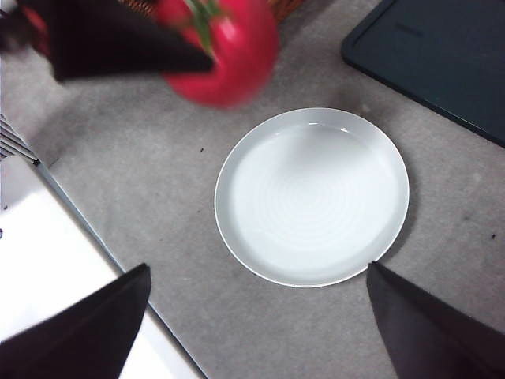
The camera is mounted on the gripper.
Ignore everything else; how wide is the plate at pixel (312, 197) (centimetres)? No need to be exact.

approximately 18 cm

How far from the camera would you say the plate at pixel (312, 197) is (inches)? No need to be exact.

approximately 14 in

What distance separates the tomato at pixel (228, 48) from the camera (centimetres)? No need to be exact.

approximately 19 cm

